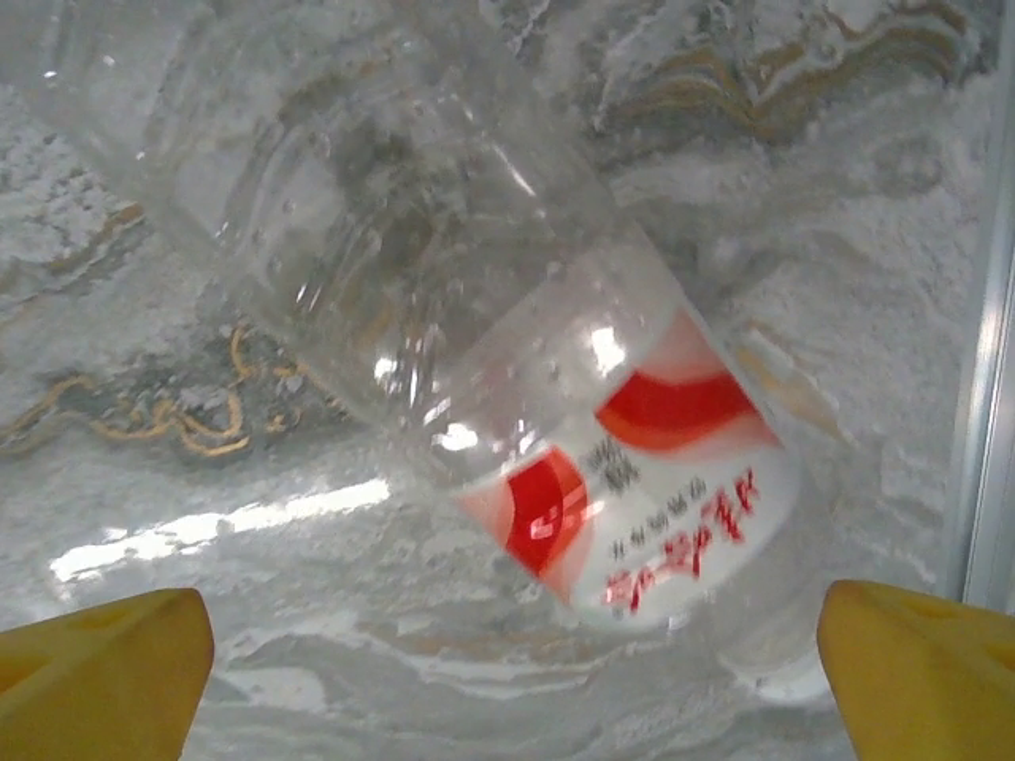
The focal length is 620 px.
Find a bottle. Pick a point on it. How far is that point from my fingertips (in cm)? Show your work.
Where the fingertips would meet: pixel (516, 615), depth ≈ 9.3 cm
Bottle: pixel (365, 162), depth ≈ 14.1 cm
Forward = object depth - fingertip depth = 14.1 - 9.3 = 4.8 cm
Right of the fingertips ≈ -3.4 cm
Down from the fingertips ≈ -8.5 cm
Straight-line distance = √(forward² + right² + down²) = √(4.8² + (-3.4)² + (-8.5)²) = 10.3 cm
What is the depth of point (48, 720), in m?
0.063
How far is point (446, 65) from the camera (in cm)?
13.5
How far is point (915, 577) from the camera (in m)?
0.213
